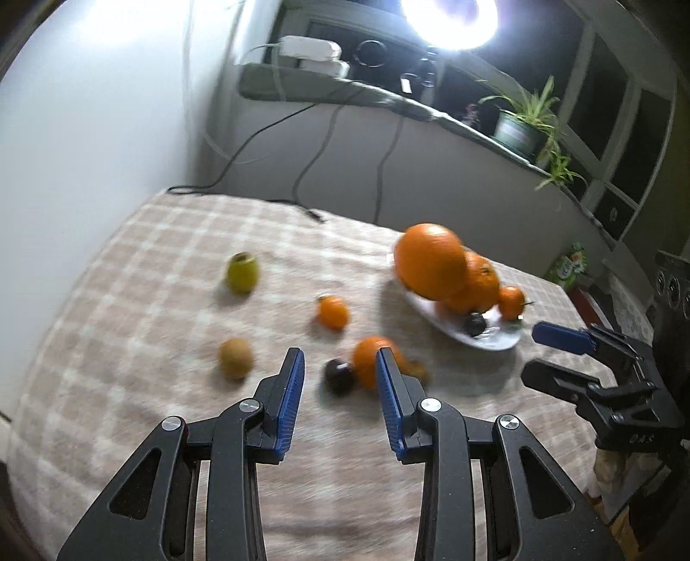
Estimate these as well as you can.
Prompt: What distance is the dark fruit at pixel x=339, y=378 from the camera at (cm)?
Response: About 17.3 centimeters

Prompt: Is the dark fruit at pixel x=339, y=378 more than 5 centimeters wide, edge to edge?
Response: No

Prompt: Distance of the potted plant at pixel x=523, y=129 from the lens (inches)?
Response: About 20.4 inches

